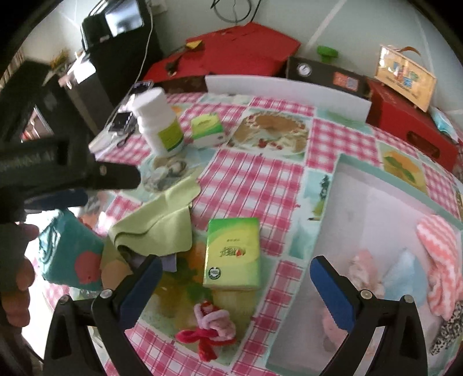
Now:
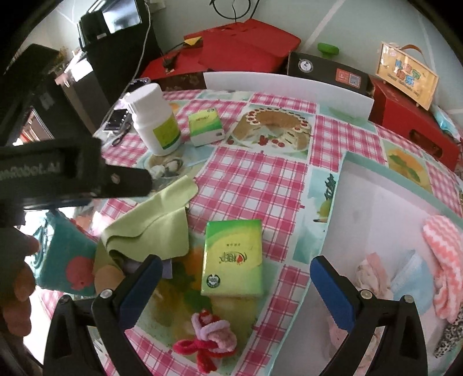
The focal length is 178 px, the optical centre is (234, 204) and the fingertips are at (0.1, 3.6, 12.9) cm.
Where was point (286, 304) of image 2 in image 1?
[282, 296]
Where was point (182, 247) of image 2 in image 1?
[185, 243]
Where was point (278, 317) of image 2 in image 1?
[275, 308]
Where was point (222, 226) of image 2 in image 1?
[223, 223]
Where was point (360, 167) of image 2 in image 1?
[355, 169]
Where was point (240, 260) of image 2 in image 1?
[239, 254]
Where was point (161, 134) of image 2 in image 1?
[166, 137]
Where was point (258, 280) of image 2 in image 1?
[256, 273]
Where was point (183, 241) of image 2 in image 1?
[187, 237]
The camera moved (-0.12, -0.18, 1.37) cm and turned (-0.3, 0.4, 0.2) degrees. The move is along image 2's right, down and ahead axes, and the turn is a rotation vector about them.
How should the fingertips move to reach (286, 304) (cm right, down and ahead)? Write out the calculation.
Same point in image 1: (282, 296)
Lens distortion: too large to triangulate
Depth by eye ≈ 12.9 cm
Right of the camera ≈ 4.4 cm
Down from the camera ≈ 8.5 cm
From the fingertips = (right, down, depth) - fingertips = (4.4, 8.5, 12.9) - (0.1, 3.6, 12.9) = (4.3, 4.9, 0.0) cm
Between the fingers? no
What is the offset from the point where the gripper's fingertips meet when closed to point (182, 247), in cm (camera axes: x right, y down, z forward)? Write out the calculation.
Same point in image 1: (185, 243)
Lens distortion: small
Corrected for the turn = (185, 243) rotated by (0.3, -0.4, -0.2) degrees = (184, 242)
Shift in y = 242 - 247 = -5 px, too small to triangulate
Depth by eye ≈ 15.3 cm
Right of the camera ≈ -4.7 cm
Down from the camera ≈ 3.9 cm
From the fingertips = (right, down, depth) - fingertips = (-4.7, 3.9, 15.3) - (0.1, 3.6, 12.9) = (-4.8, 0.3, 2.4) cm
Between the fingers? no
